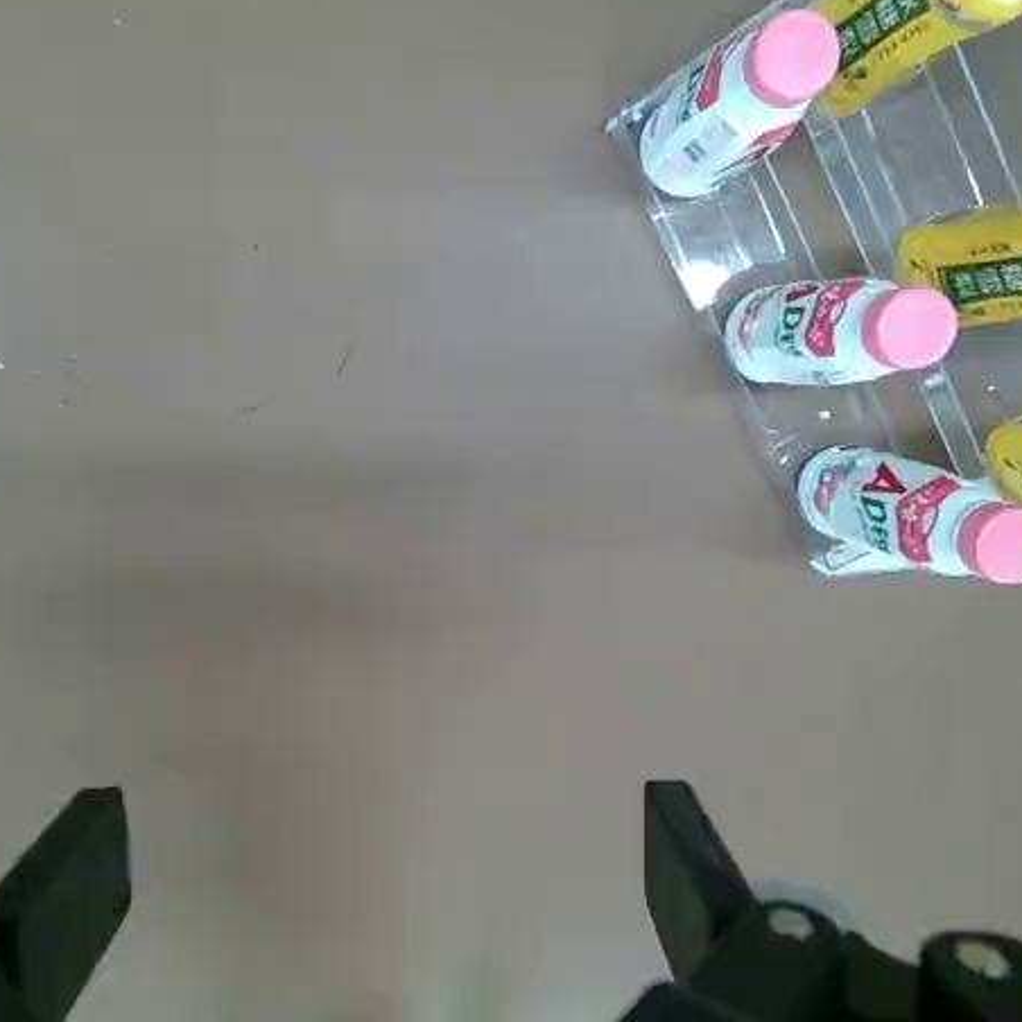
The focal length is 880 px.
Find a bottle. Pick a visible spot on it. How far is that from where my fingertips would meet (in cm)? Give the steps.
Where the fingertips would meet: pixel (394, 790), depth ≈ 15.6 cm
Bottle: pixel (747, 89), depth ≈ 41.8 cm
Ahead = object depth − fingertip depth = 41.8 − 15.6 = 26.2 cm
Right of the fingertips ≈ 15.5 cm
Down from the fingertips ≈ -24.4 cm
Straight-line distance = √(ahead² + right² + down²) = √(26.2² + 15.5² + (-24.4)²) = 39.0 cm
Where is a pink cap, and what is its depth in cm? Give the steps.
Pixel: (792, 59)
Edge pixels: (763, 28), (823, 89)
Size in the image = √((823 − 763)² + (89 − 28)²) = 86 px
Real size ≈ 4.0 cm
Distance from the camera = focal length × real size ÷ size in the image = 880 × 4.0 ÷ 86 = 40.9 cm
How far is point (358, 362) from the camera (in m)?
0.617
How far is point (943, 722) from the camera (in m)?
0.653
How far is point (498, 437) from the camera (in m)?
0.624
